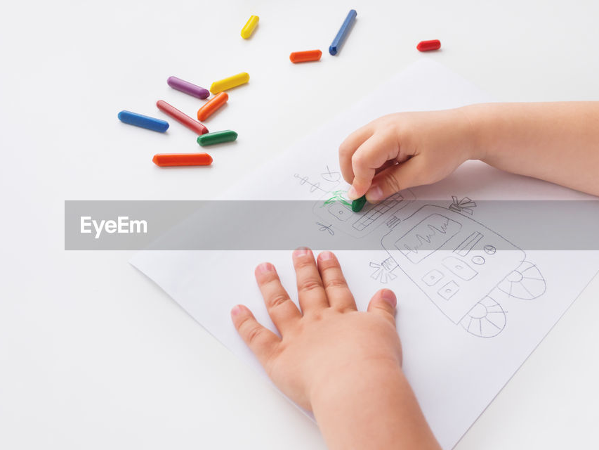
Question: Does the red crayon at pixel (182, 159) lie farther from the camera than the surface at (213, 337)?
(a) No
(b) Yes
Answer: (b)

Question: is the surface at (33, 357) more distant from the lens than the surface at (234, 159)
(a) Yes
(b) No
Answer: (b)

Question: Work out how far the surface at (219, 76) is from the camera's viewpoint.
(a) 493 mm
(b) 350 mm
Answer: (a)

Question: Calculate the distance from the red crayon at pixel (182, 159) to the surface at (219, 76).
(a) 80 mm
(b) 160 mm
Answer: (a)

Question: What is the direct line distance between the surface at (234, 159) and the surface at (213, 337)?
(a) 299 mm
(b) 464 mm
(c) 124 mm
(d) 192 mm
Answer: (c)

